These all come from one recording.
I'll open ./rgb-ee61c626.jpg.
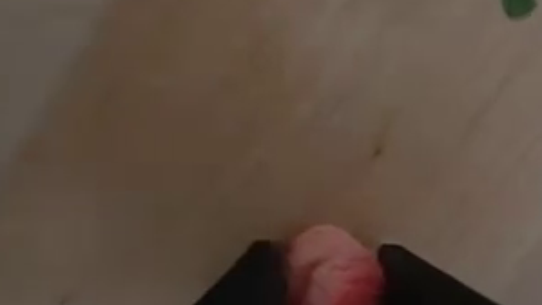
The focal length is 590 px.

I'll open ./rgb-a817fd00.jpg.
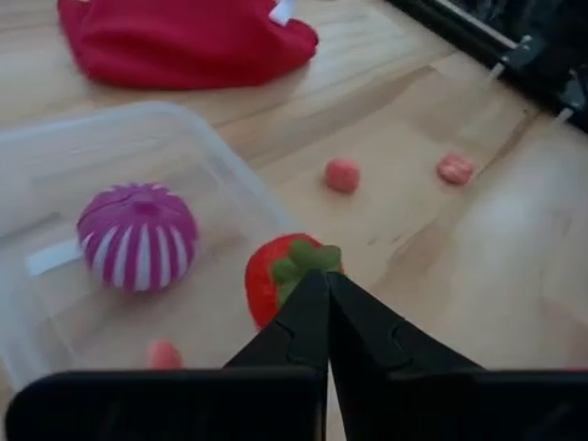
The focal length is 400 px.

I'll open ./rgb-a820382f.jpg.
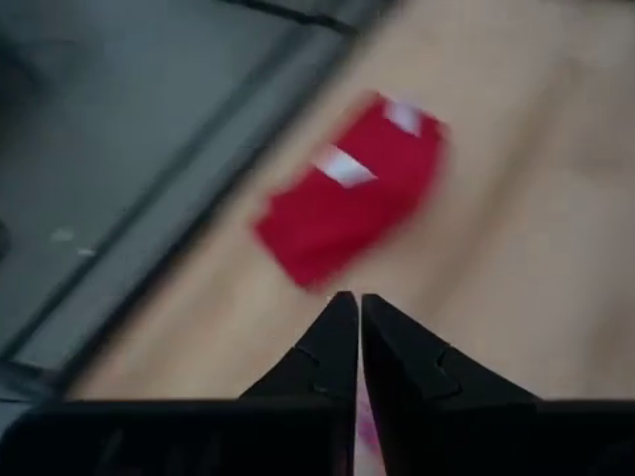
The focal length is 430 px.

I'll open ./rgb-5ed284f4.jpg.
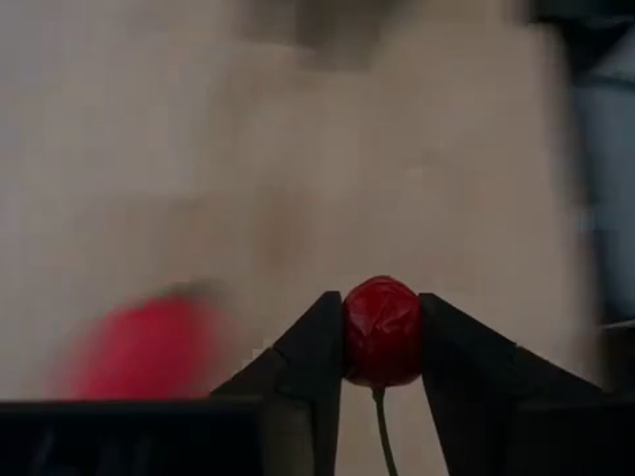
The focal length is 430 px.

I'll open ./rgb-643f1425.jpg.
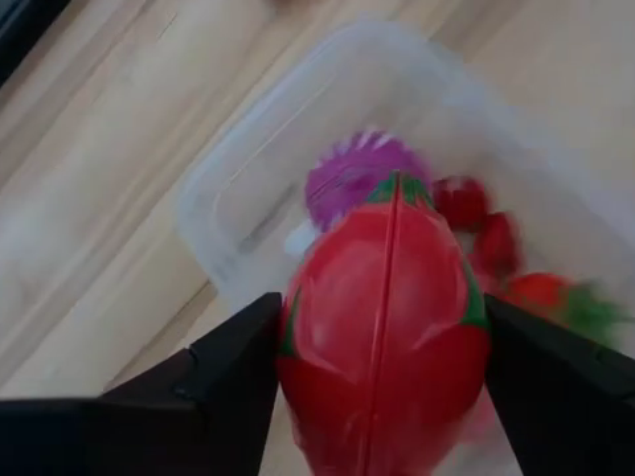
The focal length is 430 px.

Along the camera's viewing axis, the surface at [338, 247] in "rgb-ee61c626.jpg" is 97 mm out.
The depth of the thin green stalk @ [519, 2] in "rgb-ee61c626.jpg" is 97 mm.
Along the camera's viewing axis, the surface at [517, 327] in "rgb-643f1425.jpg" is 83 mm out.
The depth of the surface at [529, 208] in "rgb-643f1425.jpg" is 187 mm.
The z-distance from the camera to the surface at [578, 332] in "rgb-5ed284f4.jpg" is 215 mm.
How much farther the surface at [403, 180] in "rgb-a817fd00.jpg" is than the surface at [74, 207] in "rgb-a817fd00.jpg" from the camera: 118 mm.
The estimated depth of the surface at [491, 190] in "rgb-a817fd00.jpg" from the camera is 371 mm.
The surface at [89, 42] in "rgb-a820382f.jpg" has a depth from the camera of 2464 mm.
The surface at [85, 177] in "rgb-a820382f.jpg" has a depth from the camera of 1898 mm.
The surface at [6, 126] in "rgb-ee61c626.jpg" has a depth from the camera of 91 mm.
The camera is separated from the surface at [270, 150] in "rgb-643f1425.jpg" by 239 mm.
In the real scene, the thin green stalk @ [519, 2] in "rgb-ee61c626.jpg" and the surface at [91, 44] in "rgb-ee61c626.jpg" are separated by 69 mm, point to point.
